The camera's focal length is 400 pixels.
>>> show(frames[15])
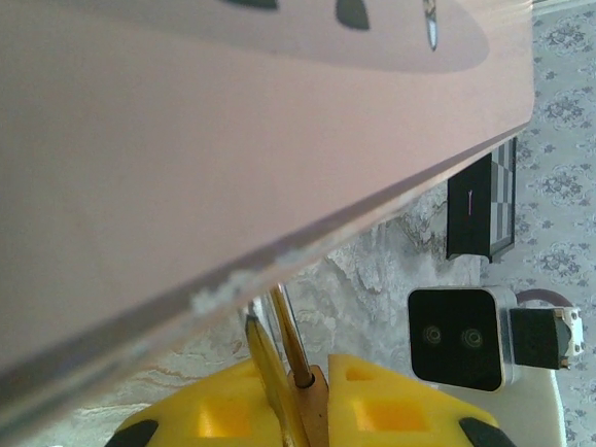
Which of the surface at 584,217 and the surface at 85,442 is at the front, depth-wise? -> The surface at 85,442
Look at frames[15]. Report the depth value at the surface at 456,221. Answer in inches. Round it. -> 16 inches
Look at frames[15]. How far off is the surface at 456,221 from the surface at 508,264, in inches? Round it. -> 43 inches
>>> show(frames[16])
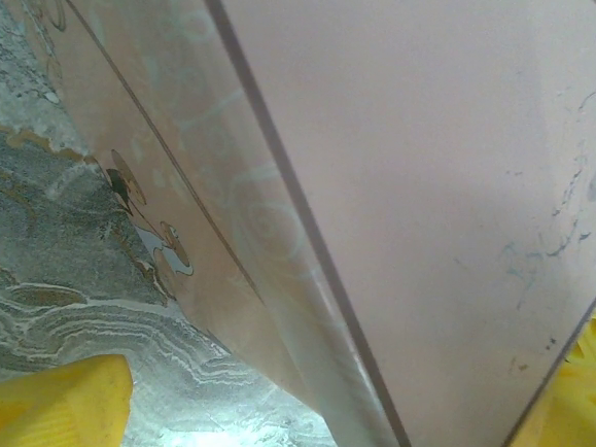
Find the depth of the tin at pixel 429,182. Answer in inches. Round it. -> 2 inches
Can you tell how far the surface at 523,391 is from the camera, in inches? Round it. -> 3 inches
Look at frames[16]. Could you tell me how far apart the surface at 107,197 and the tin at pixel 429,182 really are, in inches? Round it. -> 3 inches
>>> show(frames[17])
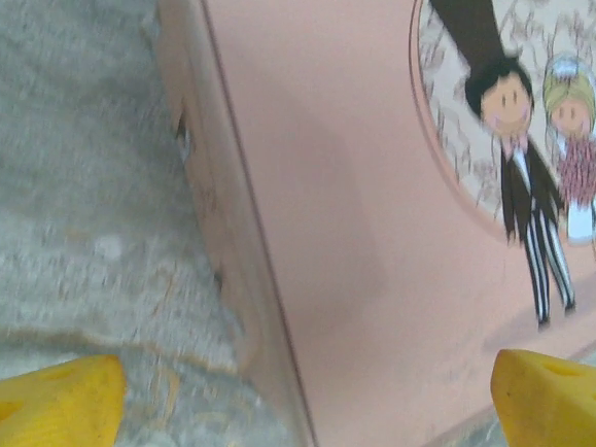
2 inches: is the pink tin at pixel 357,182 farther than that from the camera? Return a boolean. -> True
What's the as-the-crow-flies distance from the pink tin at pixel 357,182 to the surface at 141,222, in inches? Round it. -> 4 inches
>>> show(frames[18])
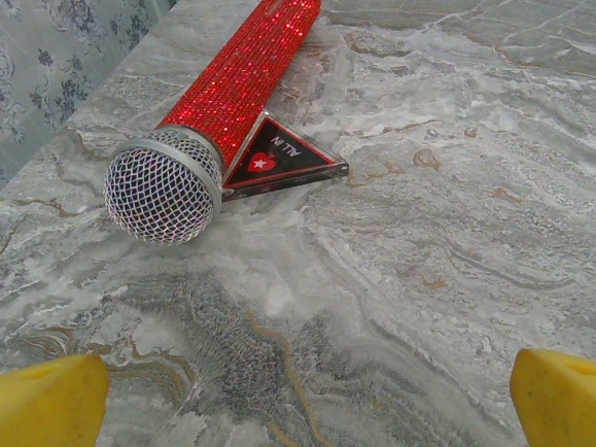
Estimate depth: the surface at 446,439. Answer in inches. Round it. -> 5 inches
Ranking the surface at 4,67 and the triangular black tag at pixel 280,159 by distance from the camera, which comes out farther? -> The surface at 4,67
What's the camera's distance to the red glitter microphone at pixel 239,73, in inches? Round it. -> 9 inches
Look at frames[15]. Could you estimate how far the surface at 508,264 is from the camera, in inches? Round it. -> 53 inches
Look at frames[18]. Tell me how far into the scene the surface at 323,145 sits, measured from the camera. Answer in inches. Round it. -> 9 inches
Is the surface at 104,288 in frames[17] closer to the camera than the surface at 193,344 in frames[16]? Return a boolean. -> False
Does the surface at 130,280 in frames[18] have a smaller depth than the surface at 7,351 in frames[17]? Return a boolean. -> False
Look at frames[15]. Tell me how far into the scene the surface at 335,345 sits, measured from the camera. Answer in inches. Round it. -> 9 inches
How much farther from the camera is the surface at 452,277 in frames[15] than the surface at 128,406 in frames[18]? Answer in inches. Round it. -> 12 inches
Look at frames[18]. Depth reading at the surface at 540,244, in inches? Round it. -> 7 inches
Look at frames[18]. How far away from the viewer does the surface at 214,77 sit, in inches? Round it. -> 8 inches
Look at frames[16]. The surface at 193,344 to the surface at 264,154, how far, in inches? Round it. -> 4 inches
